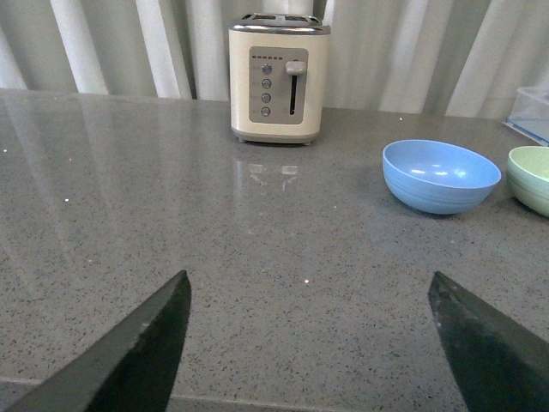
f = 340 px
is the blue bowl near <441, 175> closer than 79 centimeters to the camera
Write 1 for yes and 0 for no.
1

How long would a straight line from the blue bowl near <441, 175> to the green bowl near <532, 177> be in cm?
approximately 10.5 centimeters

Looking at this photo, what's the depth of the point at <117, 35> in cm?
approximately 74.2 centimeters

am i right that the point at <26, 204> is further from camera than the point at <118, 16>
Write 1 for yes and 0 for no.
0

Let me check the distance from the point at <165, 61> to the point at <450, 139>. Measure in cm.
approximately 61.3 centimeters

